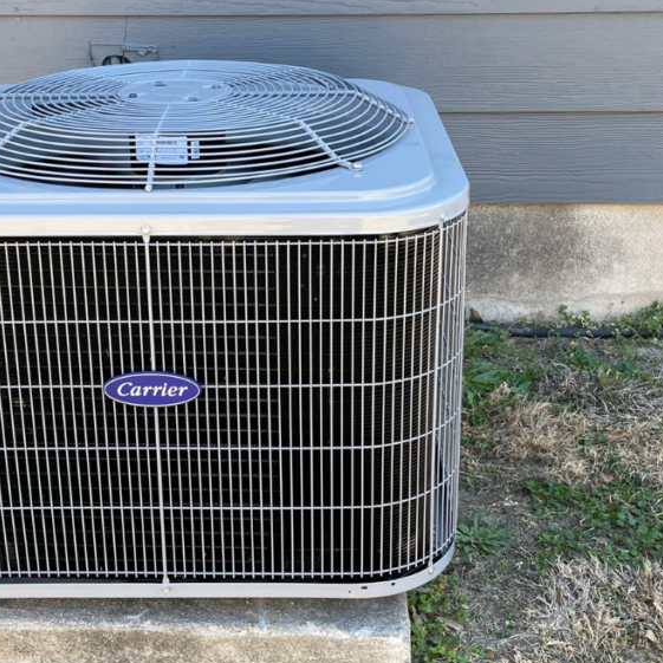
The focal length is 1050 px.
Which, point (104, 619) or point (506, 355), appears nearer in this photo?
point (104, 619)

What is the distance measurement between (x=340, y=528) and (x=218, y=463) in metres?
0.29

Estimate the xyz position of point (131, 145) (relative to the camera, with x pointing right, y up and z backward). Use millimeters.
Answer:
(-387, 359, -2011)

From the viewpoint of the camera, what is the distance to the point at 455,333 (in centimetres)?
216

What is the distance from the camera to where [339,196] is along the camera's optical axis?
6.18 ft

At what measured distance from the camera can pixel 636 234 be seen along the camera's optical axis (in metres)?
3.76

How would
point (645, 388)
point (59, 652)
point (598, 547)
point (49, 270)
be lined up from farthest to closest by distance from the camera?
1. point (645, 388)
2. point (598, 547)
3. point (59, 652)
4. point (49, 270)

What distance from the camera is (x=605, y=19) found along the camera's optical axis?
3.44 metres

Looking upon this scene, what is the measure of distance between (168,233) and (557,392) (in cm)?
188

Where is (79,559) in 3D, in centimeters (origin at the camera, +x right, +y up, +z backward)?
(-52, -47, -213)

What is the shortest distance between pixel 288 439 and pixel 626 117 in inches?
82.5

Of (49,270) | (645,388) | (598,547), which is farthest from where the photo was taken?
(645,388)

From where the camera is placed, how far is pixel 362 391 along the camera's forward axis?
200 centimetres

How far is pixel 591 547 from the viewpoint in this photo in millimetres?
2701

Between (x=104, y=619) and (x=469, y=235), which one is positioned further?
(x=469, y=235)

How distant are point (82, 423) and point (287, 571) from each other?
528 millimetres

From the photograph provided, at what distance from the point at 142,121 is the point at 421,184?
1.93 feet

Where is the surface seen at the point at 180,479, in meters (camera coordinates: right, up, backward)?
(-0.30, -0.29, -2.05)

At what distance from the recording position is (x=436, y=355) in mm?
2053

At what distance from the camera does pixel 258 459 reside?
80.5 inches

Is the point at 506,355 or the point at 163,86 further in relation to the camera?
the point at 506,355

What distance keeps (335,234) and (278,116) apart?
0.42 meters

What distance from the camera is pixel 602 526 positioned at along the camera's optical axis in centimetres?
278
